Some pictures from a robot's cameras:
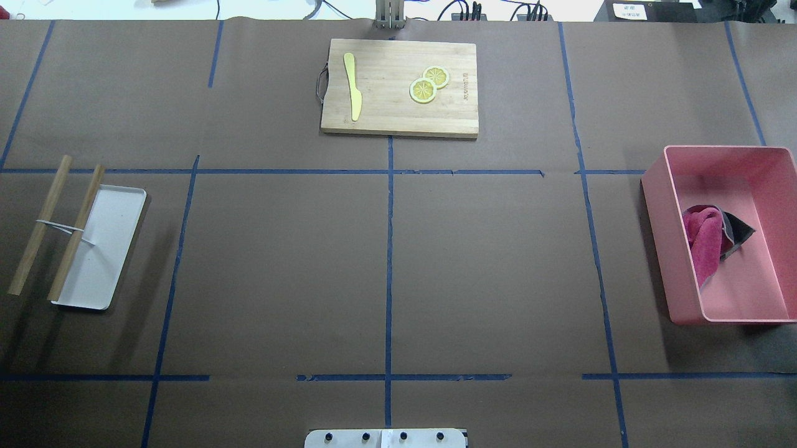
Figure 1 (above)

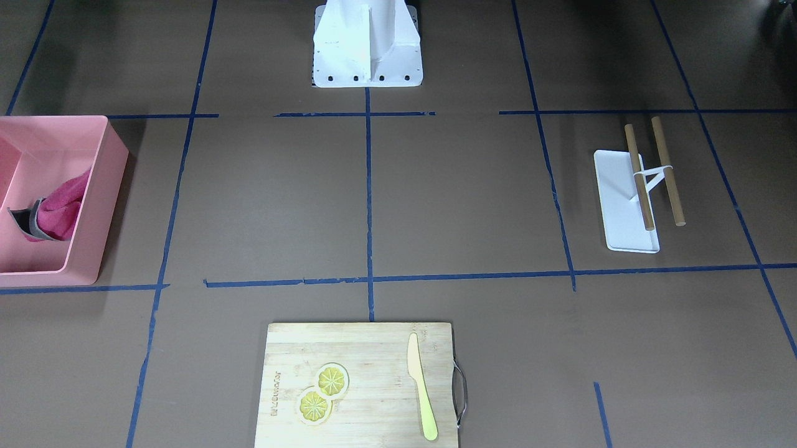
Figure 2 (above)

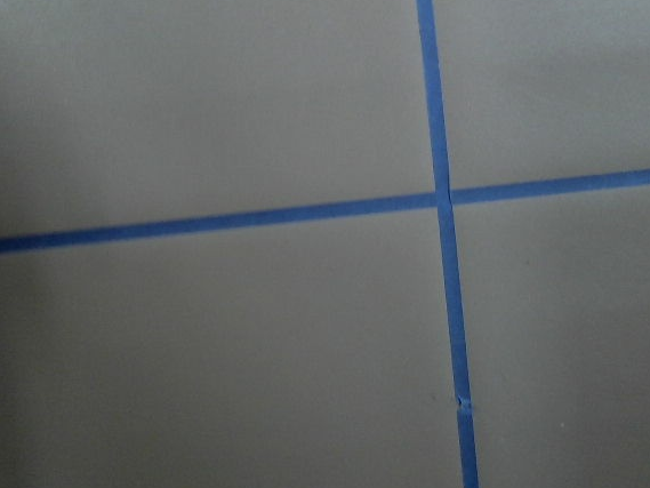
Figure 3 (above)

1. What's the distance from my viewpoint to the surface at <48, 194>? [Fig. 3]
13.4 inches
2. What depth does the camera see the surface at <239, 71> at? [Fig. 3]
13.3 inches
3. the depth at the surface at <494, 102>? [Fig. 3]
13.2 inches
